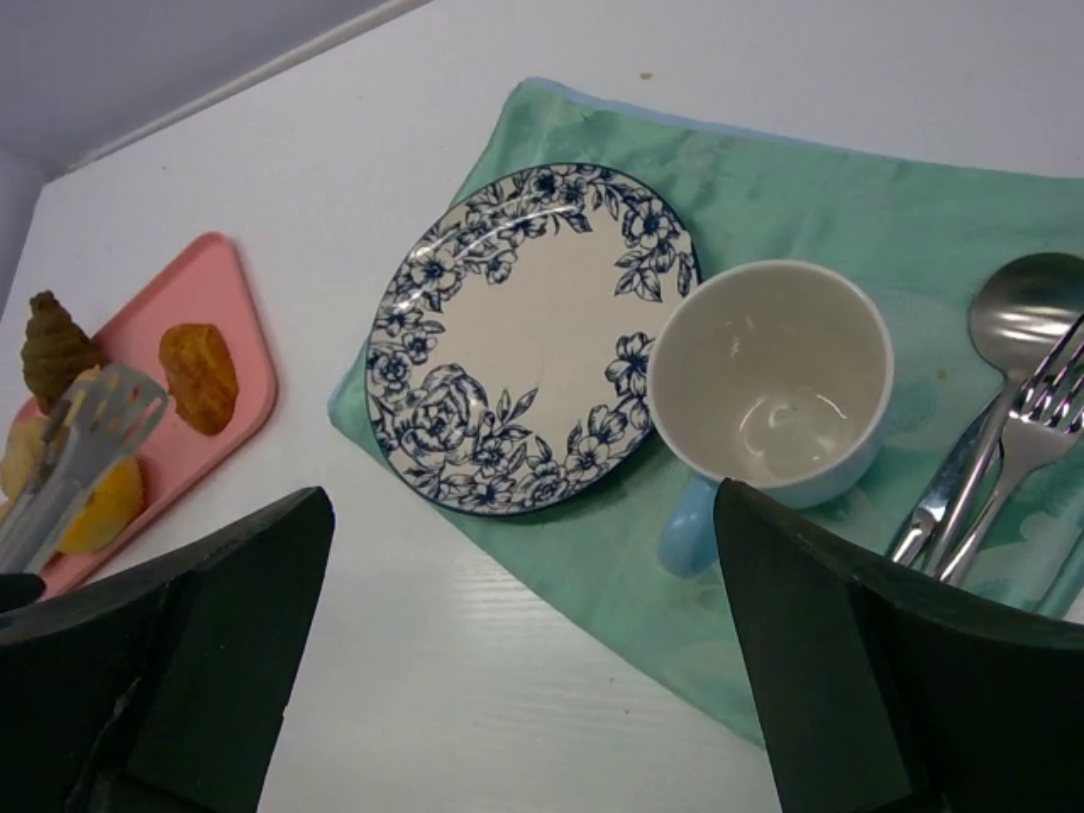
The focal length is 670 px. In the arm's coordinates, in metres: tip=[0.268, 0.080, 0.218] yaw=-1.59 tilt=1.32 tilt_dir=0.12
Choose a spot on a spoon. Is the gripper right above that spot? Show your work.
Spoon: pixel (1028, 304)
Spot straight below the gripper: (672, 572)
Offset right in the picture ≈ 0.141 m
Offset up in the picture ≈ 0.107 m
Picture right, in the arm's axes = (cos(yaw), sin(yaw)) = (cos(-1.59), sin(-1.59)) = (-0.019, -1.000)
Picture up, in the arm's axes = (-sin(yaw), cos(yaw)) = (1.000, -0.019)
Move = offset right × picture right + offset up × picture up = 0.141 × (-0.019, -1.000) + 0.107 × (1.000, -0.019) = (0.104, -0.143) m
New position = tip + move = (0.268, 0.080) + (0.104, -0.143) = (0.372, -0.063) m
Length of the move = √(0.104² + (-0.143)²) = 0.177 m
Lined up (within 0.02 m)? 0.177 ≥ 0.02, so no
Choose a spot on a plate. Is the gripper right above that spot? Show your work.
Plate: pixel (520, 317)
Spot straight below the gripper: (672, 572)
Offset right in the picture ≈ -0.100 m
Offset up in the picture ≈ 0.169 m
Picture right, in the arm's axes = (cos(yaw), sin(yaw)) = (cos(-1.59), sin(-1.59)) = (-0.019, -1.000)
Picture up, in the arm's axes = (-sin(yaw), cos(yaw)) = (1.000, -0.019)
Move = offset right × picture right + offset up × picture up = -0.100 × (-0.019, -1.000) + 0.169 × (1.000, -0.019) = (0.171, 0.097) m
New position = tip + move = (0.268, 0.080) + (0.171, 0.097) = (0.439, 0.177) m
Length of the move = √(0.171² + 0.097²) = 0.197 m
Lined up (within 0.02 m)? 0.197 ≥ 0.02, so no
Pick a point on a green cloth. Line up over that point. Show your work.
Green cloth: pixel (917, 229)
Spot straight below the gripper: (672, 572)
Offset right in the picture ≈ 0.110 m
Offset up in the picture ≈ 0.159 m
Picture right, in the arm's axes = (cos(yaw), sin(yaw)) = (cos(-1.59), sin(-1.59)) = (-0.019, -1.000)
Picture up, in the arm's axes = (-sin(yaw), cos(yaw)) = (1.000, -0.019)
Move = offset right × picture right + offset up × picture up = 0.110 × (-0.019, -1.000) + 0.159 × (1.000, -0.019) = (0.157, -0.113) m
New position = tip + move = (0.268, 0.080) + (0.157, -0.113) = (0.425, -0.033) m
Length of the move = √(0.157² + (-0.113)²) = 0.193 m
Lined up already (within 0.02 m)? 0.193 ≥ 0.02, so no
